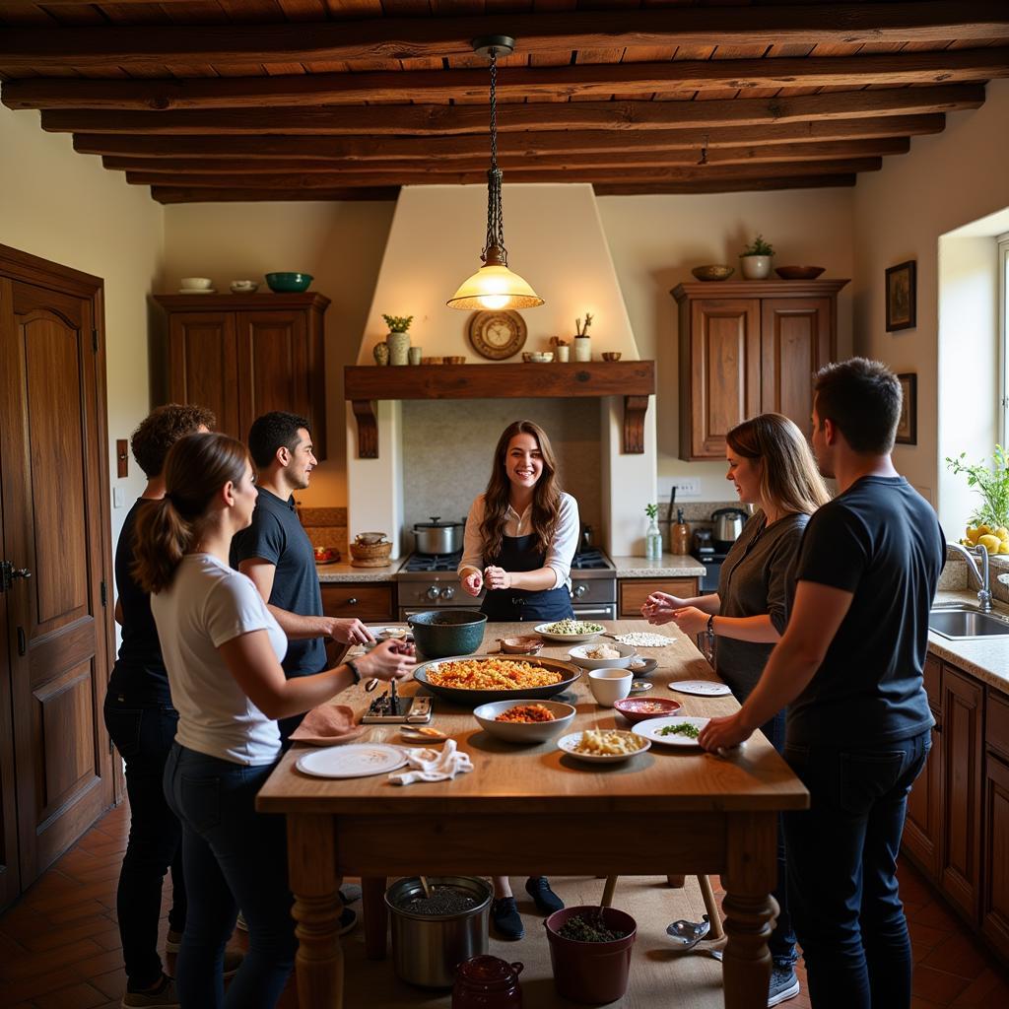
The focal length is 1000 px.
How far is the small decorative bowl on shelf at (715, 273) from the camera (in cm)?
554.3
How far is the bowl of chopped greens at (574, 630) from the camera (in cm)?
328.1
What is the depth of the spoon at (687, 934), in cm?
318.4
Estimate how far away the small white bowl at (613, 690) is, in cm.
250.0
